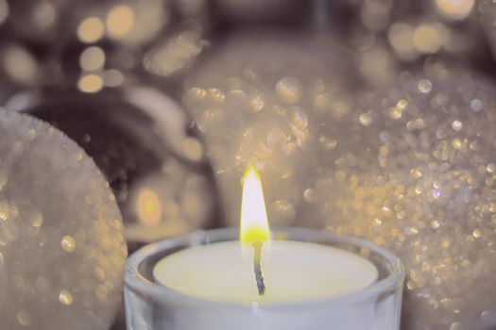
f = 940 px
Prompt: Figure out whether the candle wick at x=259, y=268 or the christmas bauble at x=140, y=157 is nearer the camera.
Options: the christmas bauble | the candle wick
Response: the candle wick

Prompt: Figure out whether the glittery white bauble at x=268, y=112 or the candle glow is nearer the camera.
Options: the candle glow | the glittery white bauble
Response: the candle glow

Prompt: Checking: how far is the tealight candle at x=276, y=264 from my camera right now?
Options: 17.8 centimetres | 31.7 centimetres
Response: 17.8 centimetres

